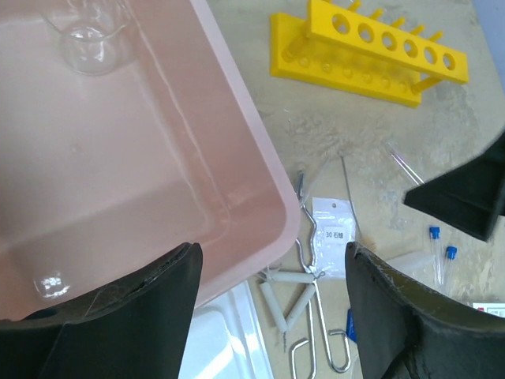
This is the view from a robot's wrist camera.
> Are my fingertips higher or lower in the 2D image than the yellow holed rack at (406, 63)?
The fingertips are lower in the 2D image.
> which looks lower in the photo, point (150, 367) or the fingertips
Point (150, 367) is lower in the photo.
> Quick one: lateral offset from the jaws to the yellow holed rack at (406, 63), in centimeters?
I'd say 13.8 cm right.
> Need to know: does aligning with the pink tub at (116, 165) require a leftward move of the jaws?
yes
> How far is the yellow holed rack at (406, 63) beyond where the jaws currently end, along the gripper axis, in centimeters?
27.7 cm ahead.
